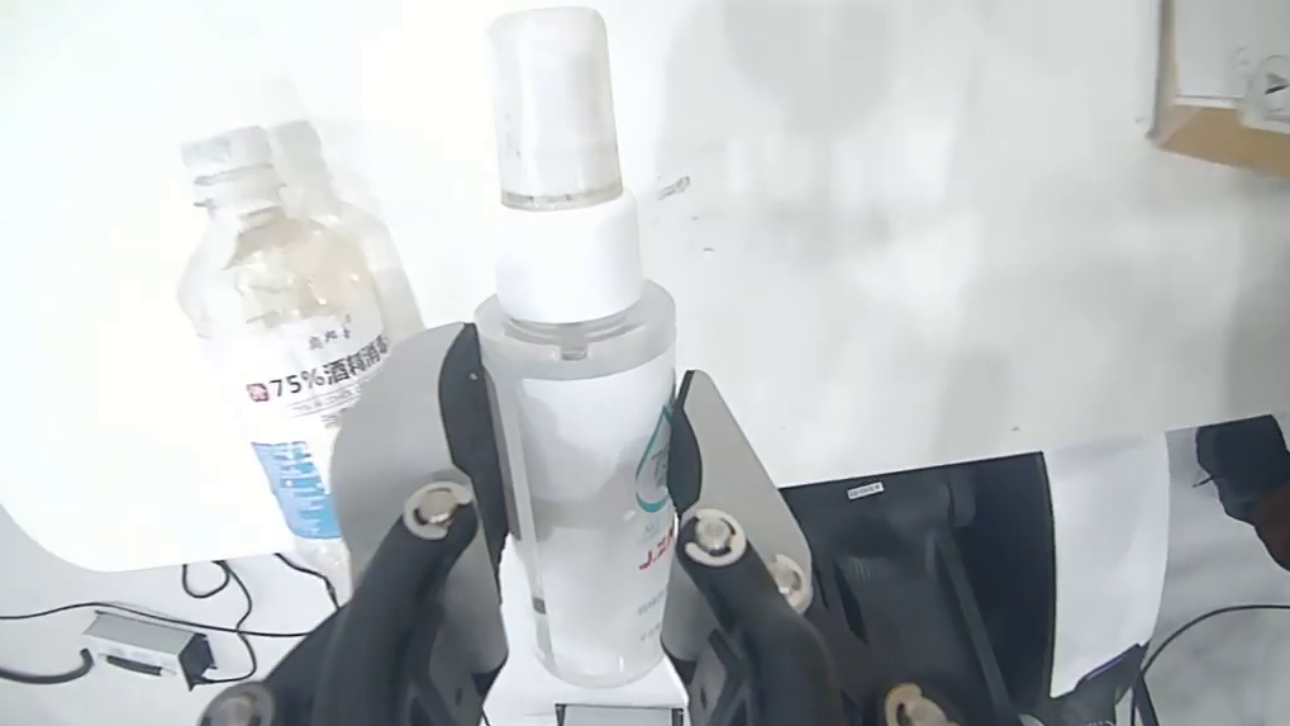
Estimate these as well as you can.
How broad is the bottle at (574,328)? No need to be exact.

3 cm

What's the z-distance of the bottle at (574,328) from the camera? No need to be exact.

10 cm

